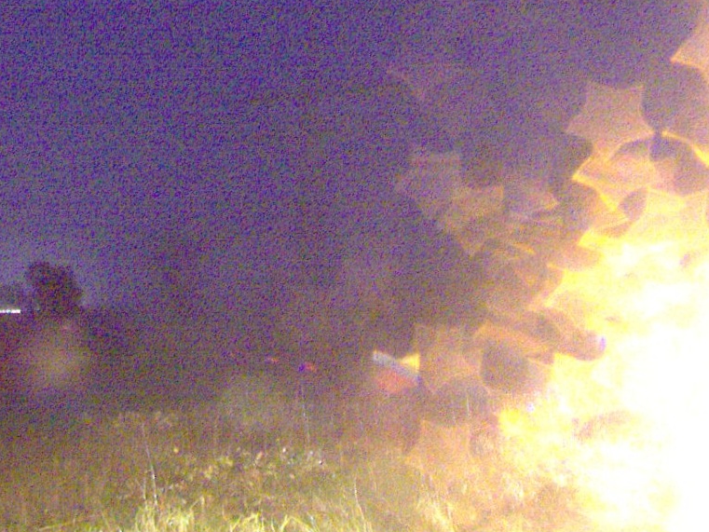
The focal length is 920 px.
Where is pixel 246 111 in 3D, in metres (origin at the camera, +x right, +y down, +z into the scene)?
(-0.28, -0.38, 2.35)

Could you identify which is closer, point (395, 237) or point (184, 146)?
point (184, 146)

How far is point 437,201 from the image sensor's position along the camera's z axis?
2482mm

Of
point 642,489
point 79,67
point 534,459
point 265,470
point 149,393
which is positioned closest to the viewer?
point 79,67

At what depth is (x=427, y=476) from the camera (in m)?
8.82

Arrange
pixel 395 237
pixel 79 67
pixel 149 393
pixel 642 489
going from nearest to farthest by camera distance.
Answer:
pixel 79 67 → pixel 395 237 → pixel 642 489 → pixel 149 393

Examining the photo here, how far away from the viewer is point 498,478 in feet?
26.3

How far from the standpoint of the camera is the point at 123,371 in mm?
73277

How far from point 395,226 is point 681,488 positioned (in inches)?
256

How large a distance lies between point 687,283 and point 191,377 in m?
43.7

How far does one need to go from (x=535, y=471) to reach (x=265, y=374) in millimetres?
66192

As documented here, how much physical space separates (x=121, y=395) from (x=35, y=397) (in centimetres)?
500

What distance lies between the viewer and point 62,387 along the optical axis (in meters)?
57.2

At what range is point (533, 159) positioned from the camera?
249cm

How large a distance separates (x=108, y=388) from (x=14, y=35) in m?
57.9

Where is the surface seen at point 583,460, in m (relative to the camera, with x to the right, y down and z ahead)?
(2.02, 1.73, 9.09)

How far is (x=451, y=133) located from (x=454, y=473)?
23.4ft

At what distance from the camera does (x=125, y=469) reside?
35.9 ft

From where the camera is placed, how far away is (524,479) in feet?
25.9

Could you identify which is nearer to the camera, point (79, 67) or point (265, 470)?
point (79, 67)

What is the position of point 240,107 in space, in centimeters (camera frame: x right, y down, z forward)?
(-29, -38, 235)

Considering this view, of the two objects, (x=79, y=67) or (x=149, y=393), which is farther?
(x=149, y=393)

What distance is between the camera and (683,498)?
7.56 m
